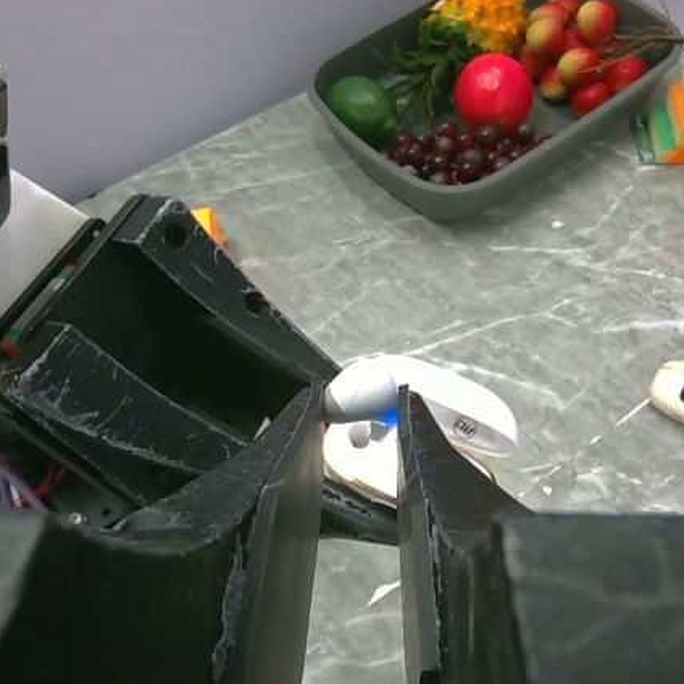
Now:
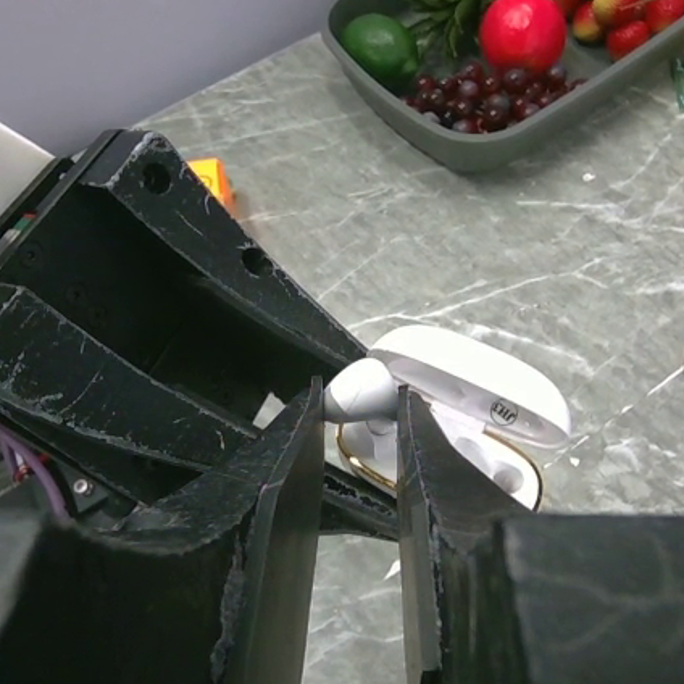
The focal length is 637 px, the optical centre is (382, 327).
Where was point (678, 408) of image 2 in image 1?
[643, 439]
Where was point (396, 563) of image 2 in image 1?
[378, 589]
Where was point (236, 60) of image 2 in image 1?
[228, 117]
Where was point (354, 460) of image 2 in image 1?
moved
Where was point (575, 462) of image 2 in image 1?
[547, 490]
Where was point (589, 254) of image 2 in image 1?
[559, 295]
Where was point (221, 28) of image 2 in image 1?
[214, 88]
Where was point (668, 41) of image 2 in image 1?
[627, 100]
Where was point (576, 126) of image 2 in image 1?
[545, 178]
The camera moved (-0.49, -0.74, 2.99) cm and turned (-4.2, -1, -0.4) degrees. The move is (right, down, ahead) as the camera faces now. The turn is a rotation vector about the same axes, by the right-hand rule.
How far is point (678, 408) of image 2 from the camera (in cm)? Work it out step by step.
Match in image 1: (643, 439)
Lens distortion: small
Without the rotation = (643, 439) rotated by (4.2, 1, 0.4) degrees = (653, 394)
Shift in x = 653 − 678 = -25 px
Pixels from centre = 653 − 382 = 271 px
Depth = (focal length × move right − pixels from centre × move ahead) / shift = (637 × (-0.49) − 271 × 2.99) / (-25) = (-312.13 − 810.29) / (-25) = -1122.42 / (-25) = 44.9 cm
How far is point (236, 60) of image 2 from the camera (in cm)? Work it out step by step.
Match in image 1: (228, 117)
Lens distortion: small
Without the rotation = (228, 117) rotated by (4.2, 1, 0.4) degrees = (237, 64)
Shift in y = 64 − 60 = 4 px, too small to triangulate
Estimated depth ≈ 69.2 cm
